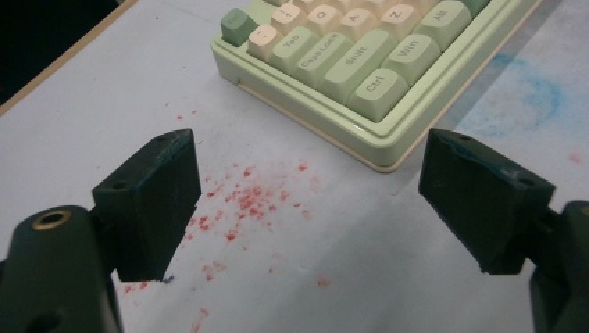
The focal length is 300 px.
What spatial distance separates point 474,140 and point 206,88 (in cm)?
18.4

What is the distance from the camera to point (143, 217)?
7.1 centimetres

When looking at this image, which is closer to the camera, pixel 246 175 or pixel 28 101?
pixel 246 175

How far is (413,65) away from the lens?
12.9cm

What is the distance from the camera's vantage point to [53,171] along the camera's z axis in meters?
0.237

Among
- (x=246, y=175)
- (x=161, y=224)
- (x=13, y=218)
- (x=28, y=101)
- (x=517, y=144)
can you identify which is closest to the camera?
(x=161, y=224)

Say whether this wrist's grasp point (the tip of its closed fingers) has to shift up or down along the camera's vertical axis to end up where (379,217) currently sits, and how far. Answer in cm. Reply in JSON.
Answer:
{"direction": "down", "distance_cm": 2.6}

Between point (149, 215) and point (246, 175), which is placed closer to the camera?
point (149, 215)

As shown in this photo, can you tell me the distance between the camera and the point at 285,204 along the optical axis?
0.491 feet

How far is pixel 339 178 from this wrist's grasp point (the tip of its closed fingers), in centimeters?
4.4

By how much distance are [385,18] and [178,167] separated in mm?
120

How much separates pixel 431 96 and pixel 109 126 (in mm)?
237

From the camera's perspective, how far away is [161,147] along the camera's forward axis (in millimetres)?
89

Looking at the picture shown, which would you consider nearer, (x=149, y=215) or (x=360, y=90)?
(x=149, y=215)

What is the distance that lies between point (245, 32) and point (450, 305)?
0.171 meters

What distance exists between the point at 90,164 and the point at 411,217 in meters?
0.225

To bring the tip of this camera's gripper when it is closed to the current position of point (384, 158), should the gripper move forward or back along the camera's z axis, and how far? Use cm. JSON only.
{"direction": "forward", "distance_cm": 2.3}

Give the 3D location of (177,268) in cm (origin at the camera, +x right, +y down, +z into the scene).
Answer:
(-6.0, 5.2, 15.2)

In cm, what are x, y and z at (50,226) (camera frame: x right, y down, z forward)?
(-5.3, 1.3, 6.5)

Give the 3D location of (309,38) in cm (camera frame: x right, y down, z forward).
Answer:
(0.7, -6.8, 15.8)

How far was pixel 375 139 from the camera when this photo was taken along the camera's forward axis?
0.416ft

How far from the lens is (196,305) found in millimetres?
139

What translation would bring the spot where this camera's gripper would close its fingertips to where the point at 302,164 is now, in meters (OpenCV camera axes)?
(-0.001, 0.003, 0.051)

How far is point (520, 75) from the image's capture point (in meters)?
0.139

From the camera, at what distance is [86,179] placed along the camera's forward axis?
0.709ft

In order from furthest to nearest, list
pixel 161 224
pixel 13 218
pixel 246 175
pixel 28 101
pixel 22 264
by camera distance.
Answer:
1. pixel 28 101
2. pixel 13 218
3. pixel 246 175
4. pixel 161 224
5. pixel 22 264

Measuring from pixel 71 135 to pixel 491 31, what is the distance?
306 millimetres
